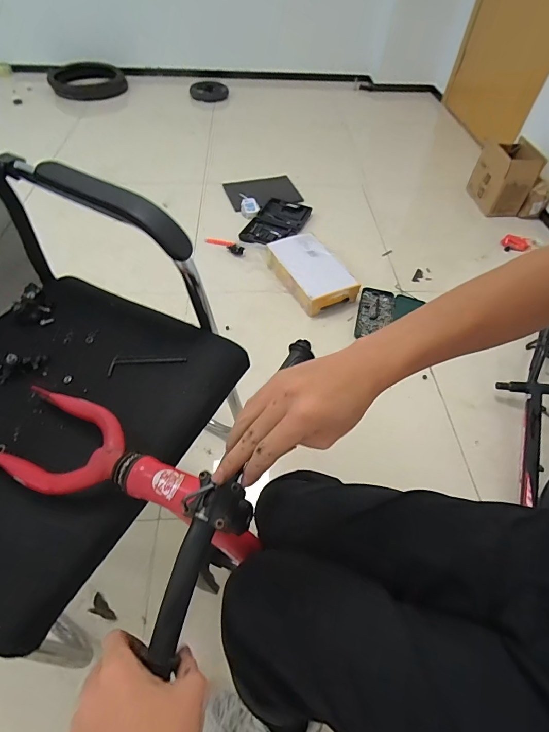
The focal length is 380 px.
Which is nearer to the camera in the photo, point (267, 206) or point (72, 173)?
point (72, 173)

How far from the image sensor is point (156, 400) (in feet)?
1.878

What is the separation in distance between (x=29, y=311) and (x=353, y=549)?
2.076 feet

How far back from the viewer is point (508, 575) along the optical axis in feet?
1.237

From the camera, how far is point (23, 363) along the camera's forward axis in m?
0.584

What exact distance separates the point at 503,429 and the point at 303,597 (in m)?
1.078

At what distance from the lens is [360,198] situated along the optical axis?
6.008 ft

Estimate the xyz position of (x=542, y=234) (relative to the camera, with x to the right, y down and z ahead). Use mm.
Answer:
(1204, -590, 1688)

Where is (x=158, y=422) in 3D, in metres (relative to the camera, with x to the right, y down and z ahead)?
(-0.173, 0.084, 0.558)

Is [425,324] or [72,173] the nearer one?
[425,324]

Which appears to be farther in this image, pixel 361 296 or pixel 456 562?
pixel 361 296

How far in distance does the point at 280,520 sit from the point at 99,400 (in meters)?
0.320

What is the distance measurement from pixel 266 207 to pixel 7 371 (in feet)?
4.508

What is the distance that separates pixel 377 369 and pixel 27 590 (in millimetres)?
452

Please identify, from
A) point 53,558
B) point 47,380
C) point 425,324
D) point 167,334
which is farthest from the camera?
point 167,334

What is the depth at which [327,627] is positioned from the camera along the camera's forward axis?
0.352 metres

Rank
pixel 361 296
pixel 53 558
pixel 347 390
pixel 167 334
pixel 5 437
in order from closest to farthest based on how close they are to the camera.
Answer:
pixel 347 390
pixel 53 558
pixel 5 437
pixel 167 334
pixel 361 296

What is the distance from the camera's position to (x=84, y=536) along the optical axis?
46.5 centimetres

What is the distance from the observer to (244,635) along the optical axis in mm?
366

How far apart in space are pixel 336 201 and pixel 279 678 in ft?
6.345

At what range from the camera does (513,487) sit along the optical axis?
1.157 metres

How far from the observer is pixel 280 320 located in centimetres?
127.4

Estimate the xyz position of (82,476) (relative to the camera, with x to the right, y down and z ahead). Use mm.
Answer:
(-222, 129, 435)
